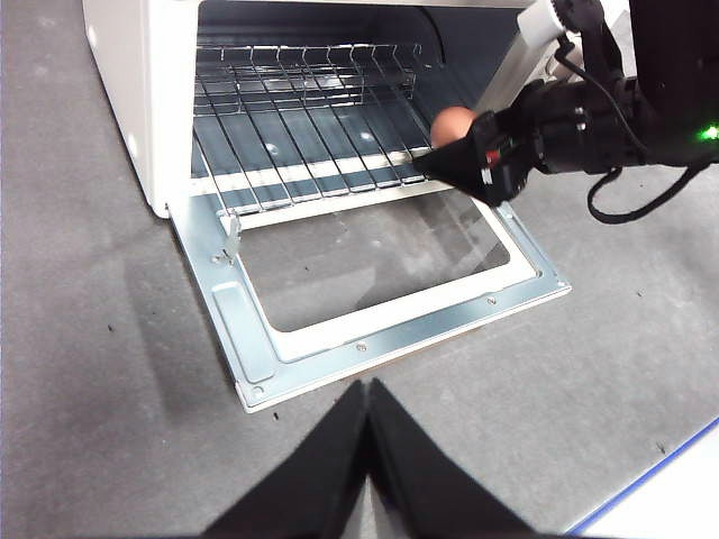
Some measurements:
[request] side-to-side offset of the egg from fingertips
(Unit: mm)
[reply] 70 to the right
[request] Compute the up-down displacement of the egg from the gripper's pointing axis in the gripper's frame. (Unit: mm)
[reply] 37 up
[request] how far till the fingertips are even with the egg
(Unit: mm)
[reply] 339
